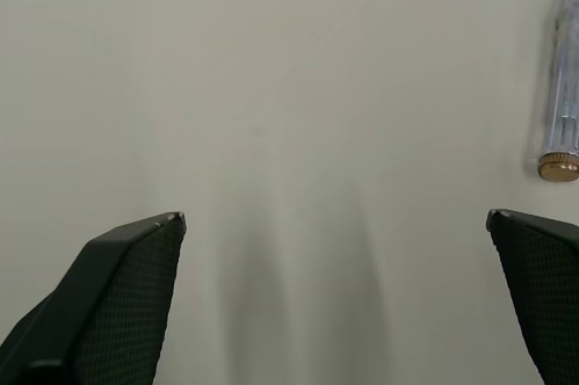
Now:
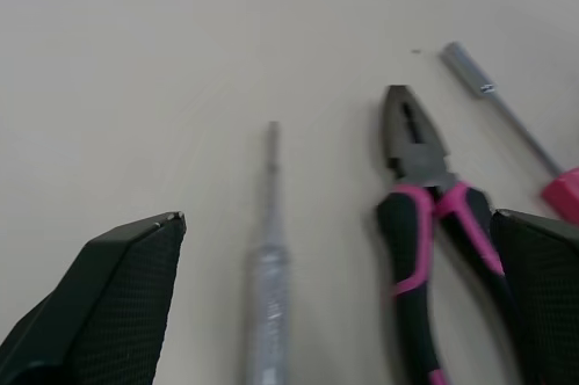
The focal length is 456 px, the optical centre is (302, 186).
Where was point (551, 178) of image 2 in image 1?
out of view
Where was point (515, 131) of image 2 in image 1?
out of view
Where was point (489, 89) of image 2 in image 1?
out of view
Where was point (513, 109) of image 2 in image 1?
out of view
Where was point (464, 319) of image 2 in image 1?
out of view
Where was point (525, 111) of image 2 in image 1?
out of view
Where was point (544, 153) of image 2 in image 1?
out of view
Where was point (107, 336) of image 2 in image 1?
on the gripper
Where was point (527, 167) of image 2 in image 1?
out of view
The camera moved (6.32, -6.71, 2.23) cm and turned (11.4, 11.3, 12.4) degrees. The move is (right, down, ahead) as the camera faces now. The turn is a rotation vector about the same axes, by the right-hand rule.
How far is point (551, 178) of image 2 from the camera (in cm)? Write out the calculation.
Match in image 1: out of view, so can't triangulate
Estimated depth ≈ 21.2 cm
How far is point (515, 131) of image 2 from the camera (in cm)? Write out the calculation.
Match in image 1: out of view, so can't triangulate
Estimated depth ≈ 22.6 cm
